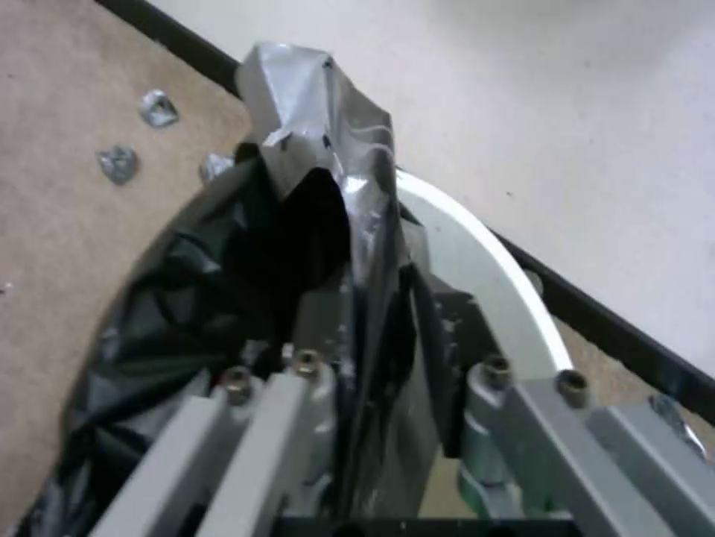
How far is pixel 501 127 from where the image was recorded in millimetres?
444

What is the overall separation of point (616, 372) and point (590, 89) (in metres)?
0.334

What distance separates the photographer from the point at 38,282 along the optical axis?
0.473 meters

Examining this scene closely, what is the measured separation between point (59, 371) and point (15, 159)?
0.918 ft

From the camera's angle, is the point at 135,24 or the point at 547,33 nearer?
the point at 547,33

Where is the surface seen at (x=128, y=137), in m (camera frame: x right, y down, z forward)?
(-0.372, -0.159, 0.578)

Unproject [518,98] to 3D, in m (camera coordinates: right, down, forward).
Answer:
(0.184, -0.147, 0.412)

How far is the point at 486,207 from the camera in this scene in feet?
1.722

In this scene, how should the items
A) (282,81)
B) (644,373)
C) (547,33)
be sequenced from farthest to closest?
1. (644,373)
2. (547,33)
3. (282,81)

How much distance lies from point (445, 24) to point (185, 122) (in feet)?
1.431

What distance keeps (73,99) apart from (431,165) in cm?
59.1

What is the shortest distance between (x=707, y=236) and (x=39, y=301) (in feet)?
2.636

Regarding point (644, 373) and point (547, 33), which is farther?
point (644, 373)

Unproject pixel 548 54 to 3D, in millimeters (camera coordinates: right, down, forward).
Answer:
(198, -167, 371)

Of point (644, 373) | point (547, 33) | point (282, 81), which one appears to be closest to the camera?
point (282, 81)

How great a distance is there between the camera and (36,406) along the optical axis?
421 mm

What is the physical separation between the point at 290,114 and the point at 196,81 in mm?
600

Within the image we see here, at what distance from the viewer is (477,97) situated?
17.19 inches

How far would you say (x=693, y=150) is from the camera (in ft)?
1.160

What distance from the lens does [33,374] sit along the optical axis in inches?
17.04

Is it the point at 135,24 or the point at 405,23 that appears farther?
the point at 135,24

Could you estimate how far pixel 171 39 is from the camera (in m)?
0.646

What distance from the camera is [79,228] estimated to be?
508 mm
